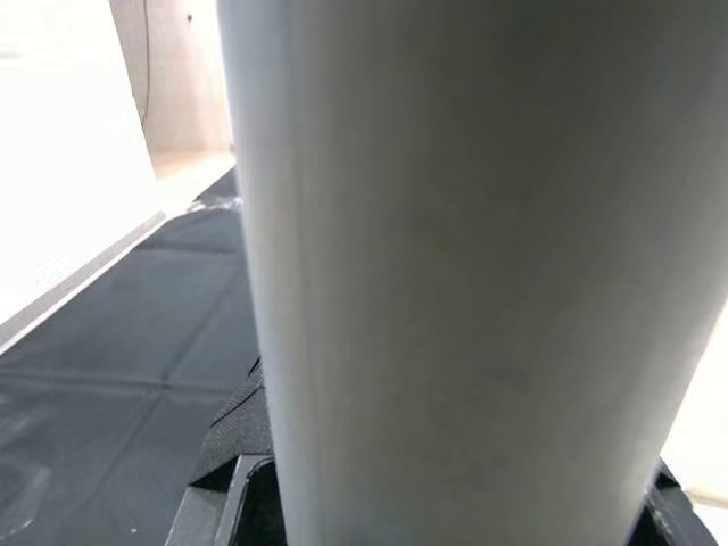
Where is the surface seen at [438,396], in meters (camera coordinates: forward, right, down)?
(0.051, 0.008, 0.014)

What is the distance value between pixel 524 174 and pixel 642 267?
0.016 meters

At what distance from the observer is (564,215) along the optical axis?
42 millimetres

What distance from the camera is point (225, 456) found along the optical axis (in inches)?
2.63

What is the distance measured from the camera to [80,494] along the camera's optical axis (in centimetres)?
28.1

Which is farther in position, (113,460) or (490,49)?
(113,460)

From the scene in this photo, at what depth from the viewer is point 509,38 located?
0.123 feet

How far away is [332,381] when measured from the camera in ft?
0.175

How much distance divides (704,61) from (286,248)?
0.042 m

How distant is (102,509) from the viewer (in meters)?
0.271

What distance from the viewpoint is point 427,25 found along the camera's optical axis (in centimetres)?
3.8

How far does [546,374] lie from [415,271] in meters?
0.018

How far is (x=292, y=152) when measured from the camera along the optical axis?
4.5 centimetres

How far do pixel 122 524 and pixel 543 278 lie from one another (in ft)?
1.003

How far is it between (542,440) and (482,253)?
25 millimetres

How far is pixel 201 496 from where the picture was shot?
0.210 ft

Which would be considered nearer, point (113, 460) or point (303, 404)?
point (303, 404)

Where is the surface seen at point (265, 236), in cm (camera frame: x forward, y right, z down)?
(5.1, -1.1, -0.3)

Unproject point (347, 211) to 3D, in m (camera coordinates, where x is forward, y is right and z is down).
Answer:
(0.045, -0.002, -0.005)
